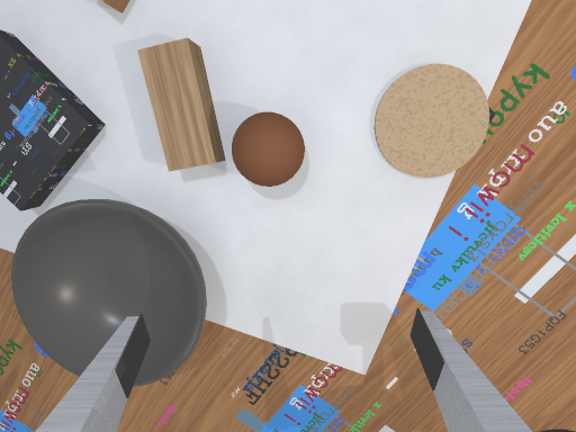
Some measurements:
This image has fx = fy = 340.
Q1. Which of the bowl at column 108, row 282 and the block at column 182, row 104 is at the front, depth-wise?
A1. The block is closer.

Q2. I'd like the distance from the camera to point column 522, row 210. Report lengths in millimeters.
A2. It's about 285 millimeters away.

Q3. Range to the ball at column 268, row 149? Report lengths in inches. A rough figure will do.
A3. 9 inches.

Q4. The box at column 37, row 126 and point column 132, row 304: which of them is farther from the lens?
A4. It's point column 132, row 304.

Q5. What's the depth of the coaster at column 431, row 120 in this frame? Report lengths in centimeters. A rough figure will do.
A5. It's 27 centimeters away.

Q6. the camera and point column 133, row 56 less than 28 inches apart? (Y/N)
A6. Y

